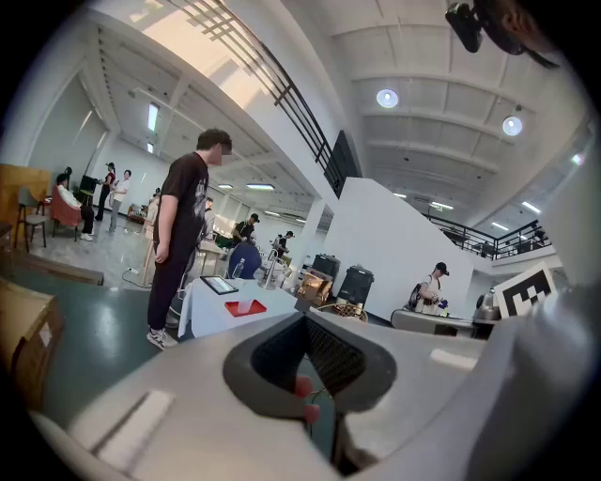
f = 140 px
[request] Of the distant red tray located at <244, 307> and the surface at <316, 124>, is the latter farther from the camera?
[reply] Yes.
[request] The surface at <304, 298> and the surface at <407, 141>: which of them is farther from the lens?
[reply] That's the surface at <407, 141>.
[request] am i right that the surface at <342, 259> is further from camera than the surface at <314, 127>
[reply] Yes.
